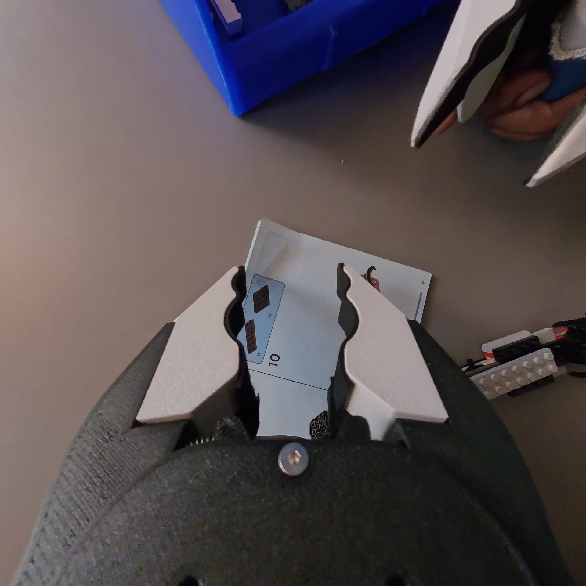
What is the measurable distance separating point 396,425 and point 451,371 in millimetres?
26

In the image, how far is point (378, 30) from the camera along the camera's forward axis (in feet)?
0.484

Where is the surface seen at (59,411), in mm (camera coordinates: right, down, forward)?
(-141, 71, 149)

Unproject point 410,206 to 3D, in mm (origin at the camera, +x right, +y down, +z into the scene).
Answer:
(85, -63, 178)

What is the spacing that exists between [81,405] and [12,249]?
10.5 centimetres

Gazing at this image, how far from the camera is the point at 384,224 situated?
0.175 meters

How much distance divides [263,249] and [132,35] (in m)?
0.171

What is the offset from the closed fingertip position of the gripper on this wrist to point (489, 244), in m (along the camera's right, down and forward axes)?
(0.144, -0.020, 0.029)

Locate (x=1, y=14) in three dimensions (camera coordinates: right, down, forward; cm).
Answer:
(-18.9, -18.0, 15.9)

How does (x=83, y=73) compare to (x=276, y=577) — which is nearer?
(x=276, y=577)

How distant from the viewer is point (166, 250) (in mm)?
161

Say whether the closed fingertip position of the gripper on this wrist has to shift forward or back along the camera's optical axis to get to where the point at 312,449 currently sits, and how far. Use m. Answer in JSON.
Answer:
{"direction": "back", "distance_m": 0.101}

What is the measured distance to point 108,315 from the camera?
0.508ft

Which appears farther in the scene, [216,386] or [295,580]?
[216,386]

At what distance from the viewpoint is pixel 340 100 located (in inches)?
7.00

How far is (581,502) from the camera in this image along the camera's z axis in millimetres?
175

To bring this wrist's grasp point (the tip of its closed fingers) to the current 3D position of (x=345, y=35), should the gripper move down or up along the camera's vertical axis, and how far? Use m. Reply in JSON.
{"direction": "up", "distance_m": 0.127}

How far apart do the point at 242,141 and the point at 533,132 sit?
0.191 meters

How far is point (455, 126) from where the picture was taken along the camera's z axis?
18.5 cm

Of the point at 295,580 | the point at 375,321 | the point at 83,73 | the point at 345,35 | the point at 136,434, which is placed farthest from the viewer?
the point at 83,73

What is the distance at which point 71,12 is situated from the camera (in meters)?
0.164

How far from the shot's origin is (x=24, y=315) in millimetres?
150

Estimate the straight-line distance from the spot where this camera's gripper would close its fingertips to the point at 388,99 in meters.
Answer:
0.148

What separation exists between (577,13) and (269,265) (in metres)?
0.191

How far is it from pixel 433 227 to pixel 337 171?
80 millimetres

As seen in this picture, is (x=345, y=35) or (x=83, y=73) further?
(x=83, y=73)

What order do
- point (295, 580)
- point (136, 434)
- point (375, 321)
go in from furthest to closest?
point (375, 321) > point (136, 434) > point (295, 580)
